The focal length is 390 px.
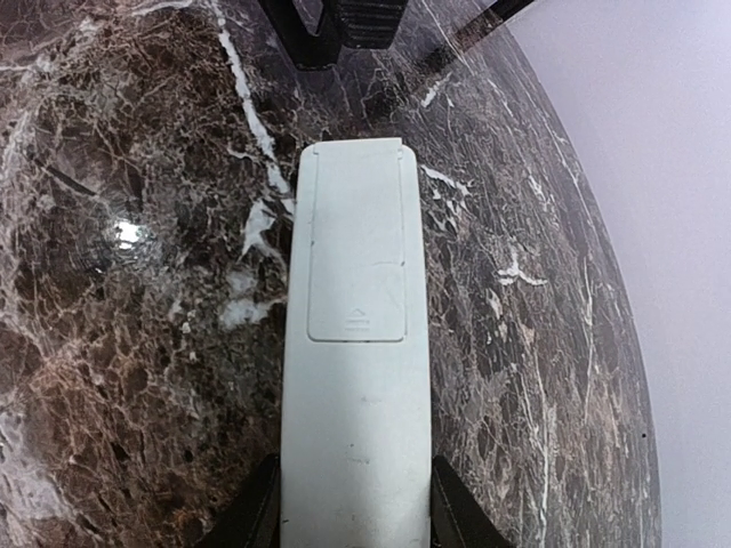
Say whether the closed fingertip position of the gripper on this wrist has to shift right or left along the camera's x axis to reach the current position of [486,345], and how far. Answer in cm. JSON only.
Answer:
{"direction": "right", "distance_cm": 6.2}

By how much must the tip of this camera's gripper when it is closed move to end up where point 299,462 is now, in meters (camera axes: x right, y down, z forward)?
(-0.013, -0.009, -0.012)

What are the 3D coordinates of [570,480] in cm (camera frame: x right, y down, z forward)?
(13.6, 12.9, 19.7)

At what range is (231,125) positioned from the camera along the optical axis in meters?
0.126

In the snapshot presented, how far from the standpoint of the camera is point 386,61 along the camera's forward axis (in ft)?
0.696

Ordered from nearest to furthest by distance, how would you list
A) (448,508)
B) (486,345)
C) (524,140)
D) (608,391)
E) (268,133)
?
(448,508)
(268,133)
(486,345)
(608,391)
(524,140)

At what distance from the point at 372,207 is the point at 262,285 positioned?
0.040m

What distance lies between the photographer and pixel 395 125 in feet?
0.627

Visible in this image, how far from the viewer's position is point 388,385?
0.088 m

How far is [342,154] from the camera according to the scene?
0.112 m

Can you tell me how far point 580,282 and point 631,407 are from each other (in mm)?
160

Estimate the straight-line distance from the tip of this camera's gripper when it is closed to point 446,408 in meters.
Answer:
0.064

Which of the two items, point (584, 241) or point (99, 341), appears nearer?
point (99, 341)

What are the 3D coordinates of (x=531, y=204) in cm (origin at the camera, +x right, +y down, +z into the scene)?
(13.7, -5.4, 27.8)

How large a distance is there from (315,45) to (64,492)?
165 millimetres

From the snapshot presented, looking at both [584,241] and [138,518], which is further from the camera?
[584,241]

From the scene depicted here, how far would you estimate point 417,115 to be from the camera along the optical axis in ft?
0.687

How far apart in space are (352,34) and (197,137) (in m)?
0.059

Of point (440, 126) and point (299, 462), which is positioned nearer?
point (299, 462)

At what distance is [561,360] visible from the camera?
230mm

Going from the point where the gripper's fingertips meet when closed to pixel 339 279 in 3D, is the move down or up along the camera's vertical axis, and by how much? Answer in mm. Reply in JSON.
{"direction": "up", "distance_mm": 51}

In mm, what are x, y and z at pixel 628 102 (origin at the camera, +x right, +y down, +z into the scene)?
(405, -255, 441)

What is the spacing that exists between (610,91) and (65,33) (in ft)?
2.105

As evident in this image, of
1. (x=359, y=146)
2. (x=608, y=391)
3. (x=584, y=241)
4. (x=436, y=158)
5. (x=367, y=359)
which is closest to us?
(x=367, y=359)

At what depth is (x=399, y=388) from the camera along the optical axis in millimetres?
88

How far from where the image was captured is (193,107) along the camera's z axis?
118mm

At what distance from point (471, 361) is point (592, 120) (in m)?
0.523
